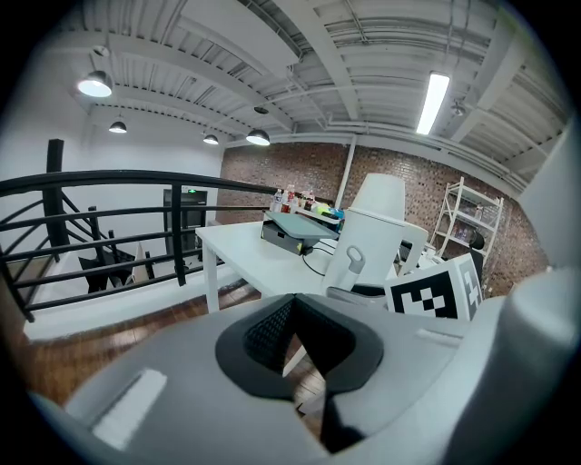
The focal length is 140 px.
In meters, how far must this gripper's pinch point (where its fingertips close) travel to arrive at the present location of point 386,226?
0.223

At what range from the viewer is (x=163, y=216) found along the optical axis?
4.281 meters

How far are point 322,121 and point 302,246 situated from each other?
147.30 inches

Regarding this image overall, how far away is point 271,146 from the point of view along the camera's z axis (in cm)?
405.5

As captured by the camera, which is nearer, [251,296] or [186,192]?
[251,296]

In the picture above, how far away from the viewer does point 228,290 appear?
1.200 m

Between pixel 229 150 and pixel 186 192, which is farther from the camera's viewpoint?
pixel 229 150

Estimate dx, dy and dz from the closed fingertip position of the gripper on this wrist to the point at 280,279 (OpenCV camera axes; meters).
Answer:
(-0.038, 0.083, 0.248)

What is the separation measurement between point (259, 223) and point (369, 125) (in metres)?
2.885

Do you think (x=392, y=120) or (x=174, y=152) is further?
(x=174, y=152)

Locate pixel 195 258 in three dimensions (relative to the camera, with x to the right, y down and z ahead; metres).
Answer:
(-2.648, 0.818, 3.310)

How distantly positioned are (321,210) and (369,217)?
2.798 feet

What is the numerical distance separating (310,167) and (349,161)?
1061mm

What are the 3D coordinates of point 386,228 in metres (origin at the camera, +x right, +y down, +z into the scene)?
(0.184, -0.001, 0.235)

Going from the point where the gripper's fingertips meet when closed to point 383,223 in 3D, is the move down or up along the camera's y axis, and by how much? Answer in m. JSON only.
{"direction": "up", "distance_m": 0.063}

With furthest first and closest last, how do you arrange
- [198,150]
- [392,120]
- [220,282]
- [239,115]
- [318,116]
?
[198,150], [239,115], [318,116], [392,120], [220,282]

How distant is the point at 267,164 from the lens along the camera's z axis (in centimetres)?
420.9

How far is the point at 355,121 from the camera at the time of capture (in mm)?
2345

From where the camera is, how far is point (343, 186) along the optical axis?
9.554ft

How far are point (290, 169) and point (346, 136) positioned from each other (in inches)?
67.61

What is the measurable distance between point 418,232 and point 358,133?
355.6 cm

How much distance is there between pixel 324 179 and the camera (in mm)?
3273

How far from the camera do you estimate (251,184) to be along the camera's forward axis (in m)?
1.200

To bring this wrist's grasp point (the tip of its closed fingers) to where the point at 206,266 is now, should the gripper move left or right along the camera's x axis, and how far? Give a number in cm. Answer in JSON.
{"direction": "left", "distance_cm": 42.5}

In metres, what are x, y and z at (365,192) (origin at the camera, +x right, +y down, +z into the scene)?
(0.257, -0.125, 0.433)

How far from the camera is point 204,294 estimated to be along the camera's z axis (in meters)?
1.048

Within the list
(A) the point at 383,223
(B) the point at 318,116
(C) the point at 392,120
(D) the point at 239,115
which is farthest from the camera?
(D) the point at 239,115
